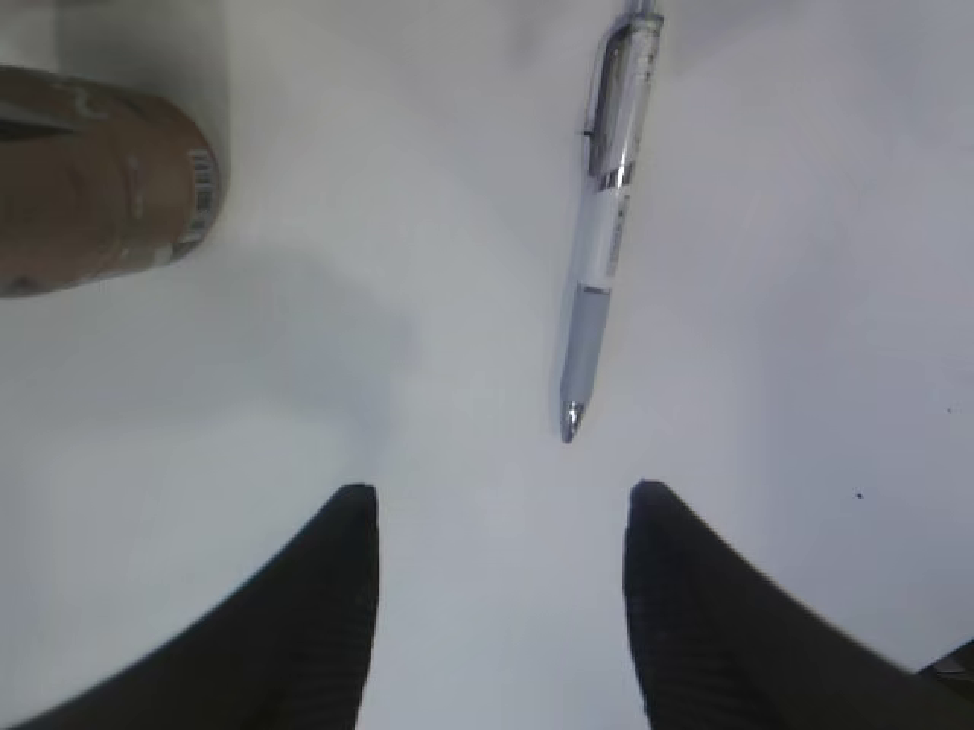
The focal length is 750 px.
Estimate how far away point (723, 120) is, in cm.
23.7
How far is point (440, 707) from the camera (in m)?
0.30
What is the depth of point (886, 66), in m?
0.23
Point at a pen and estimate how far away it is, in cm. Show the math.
Location: (620, 99)
Edges: (581, 216), (625, 224)
Apparent size = sqrt((625 - 581)^2 + (224 - 216)^2) = 45 px
Real size ≈ 1.5 cm
Distance = focal length * real size / apparent size = 750 * 1.5 / 45 = 25.0 cm
